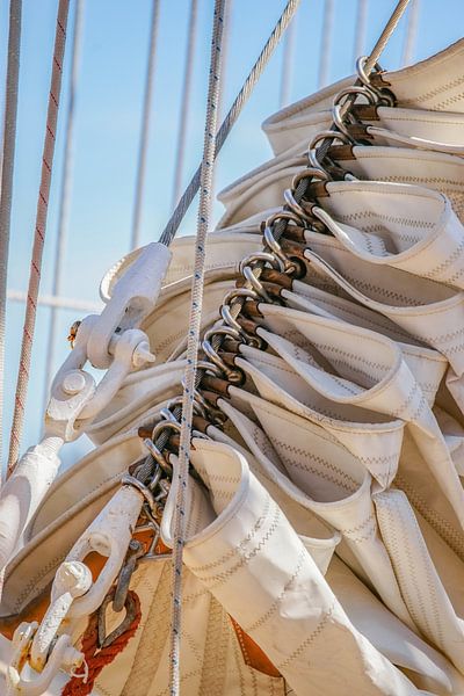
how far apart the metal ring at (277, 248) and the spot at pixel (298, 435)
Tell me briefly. Around 0.25 m.
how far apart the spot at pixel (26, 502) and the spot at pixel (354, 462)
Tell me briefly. Around 0.36 m.
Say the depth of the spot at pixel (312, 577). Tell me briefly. About 1.98 m from the camera.
